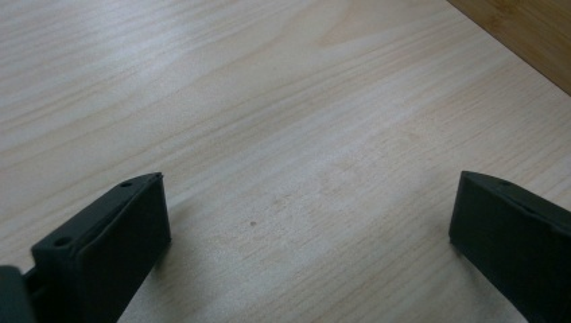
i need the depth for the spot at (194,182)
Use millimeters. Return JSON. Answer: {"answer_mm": 139}
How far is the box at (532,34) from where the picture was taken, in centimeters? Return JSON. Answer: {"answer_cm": 17.0}
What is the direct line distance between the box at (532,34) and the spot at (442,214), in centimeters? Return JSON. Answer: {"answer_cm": 12.7}
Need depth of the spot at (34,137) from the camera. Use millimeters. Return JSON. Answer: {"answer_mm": 149}
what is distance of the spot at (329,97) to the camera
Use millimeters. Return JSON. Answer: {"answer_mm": 163}
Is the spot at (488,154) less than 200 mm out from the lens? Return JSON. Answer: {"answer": true}
